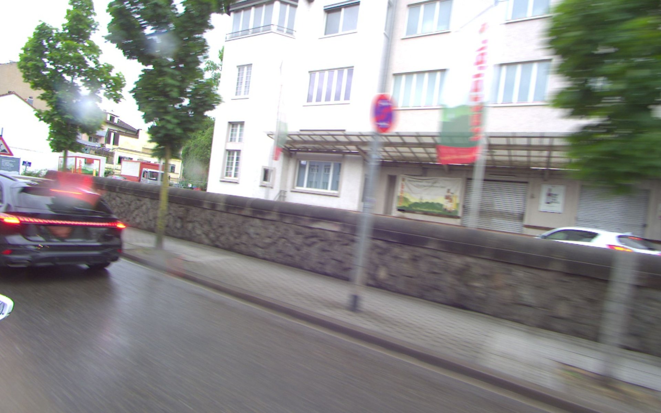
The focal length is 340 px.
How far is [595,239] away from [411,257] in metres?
7.09

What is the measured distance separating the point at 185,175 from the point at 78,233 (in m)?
60.4

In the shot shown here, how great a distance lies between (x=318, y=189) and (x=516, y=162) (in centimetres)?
1121

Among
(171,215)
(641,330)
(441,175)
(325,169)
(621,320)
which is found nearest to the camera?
(621,320)

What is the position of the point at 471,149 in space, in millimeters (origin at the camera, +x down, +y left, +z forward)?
(-1360, -2972, 7265)

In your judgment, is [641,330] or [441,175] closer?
[641,330]

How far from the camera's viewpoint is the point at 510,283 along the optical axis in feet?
18.7

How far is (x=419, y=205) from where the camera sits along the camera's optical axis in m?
19.5

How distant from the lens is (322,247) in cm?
774

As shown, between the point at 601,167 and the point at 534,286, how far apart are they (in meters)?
2.50

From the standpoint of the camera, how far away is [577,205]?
15.8 meters

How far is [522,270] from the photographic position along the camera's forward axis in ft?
18.6

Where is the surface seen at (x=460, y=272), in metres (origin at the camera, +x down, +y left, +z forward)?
(0.97, -2.31, 6.11)

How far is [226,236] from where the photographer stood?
943 centimetres

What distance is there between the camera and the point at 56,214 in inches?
190

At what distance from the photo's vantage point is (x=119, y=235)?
5570mm

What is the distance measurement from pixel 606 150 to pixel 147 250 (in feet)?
28.1

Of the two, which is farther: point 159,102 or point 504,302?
point 159,102

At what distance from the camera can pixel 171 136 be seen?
25.8 ft

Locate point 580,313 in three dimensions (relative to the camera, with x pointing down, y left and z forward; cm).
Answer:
(144, -383, 523)

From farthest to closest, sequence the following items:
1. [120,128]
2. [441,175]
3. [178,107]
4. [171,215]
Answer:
[120,128]
[441,175]
[171,215]
[178,107]

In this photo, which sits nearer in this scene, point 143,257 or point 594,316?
point 594,316

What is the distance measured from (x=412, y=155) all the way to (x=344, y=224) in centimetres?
1230
